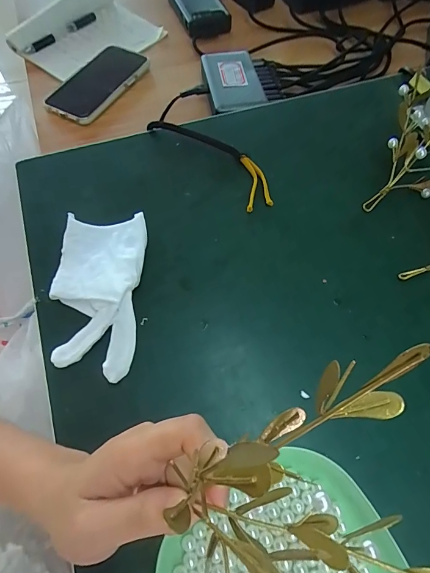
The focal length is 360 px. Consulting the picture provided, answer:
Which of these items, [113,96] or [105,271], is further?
[113,96]

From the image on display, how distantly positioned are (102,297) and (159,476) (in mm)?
166

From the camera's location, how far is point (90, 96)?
51.4cm

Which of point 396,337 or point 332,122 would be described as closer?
point 396,337

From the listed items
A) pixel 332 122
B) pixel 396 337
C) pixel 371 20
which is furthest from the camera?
pixel 371 20

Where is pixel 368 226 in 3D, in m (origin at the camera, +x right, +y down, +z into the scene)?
(0.162, -0.063, 0.378)

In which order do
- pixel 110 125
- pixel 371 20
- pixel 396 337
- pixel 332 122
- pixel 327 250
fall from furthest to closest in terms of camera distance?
pixel 371 20, pixel 110 125, pixel 332 122, pixel 327 250, pixel 396 337

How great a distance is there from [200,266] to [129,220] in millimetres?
87

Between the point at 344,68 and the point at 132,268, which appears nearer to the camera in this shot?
the point at 132,268

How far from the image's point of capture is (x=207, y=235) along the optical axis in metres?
0.365

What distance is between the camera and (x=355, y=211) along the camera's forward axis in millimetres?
386

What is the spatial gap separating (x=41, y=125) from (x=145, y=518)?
0.545 metres

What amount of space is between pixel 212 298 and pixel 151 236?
0.088 m

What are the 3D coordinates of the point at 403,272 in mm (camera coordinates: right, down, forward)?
(182, -13, 346)

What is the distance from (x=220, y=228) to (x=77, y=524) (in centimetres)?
27.2

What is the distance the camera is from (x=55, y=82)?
533 millimetres

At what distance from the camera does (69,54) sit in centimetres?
56.2

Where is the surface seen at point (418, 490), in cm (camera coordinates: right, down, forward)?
(15.4, 15.4, 27.1)

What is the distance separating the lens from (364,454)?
276mm

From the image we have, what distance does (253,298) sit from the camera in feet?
1.118

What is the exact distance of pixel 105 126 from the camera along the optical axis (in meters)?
0.493

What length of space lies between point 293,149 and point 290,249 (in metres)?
0.154

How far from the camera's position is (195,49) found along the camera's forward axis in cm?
57.2
